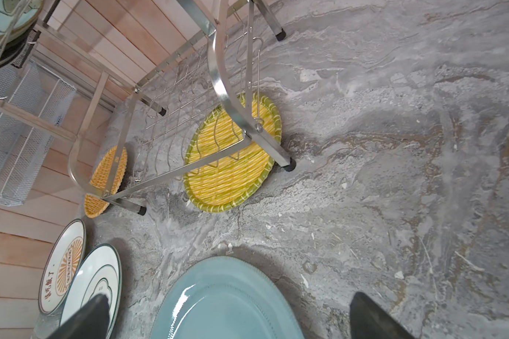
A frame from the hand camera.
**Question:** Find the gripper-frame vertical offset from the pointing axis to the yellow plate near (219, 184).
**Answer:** down 96 millimetres

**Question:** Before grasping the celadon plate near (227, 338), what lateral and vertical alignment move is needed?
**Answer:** right 1 millimetre, then down 185 millimetres

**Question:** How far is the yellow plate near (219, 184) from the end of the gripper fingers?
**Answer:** 264 millimetres

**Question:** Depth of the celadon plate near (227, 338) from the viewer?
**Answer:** 264 millimetres

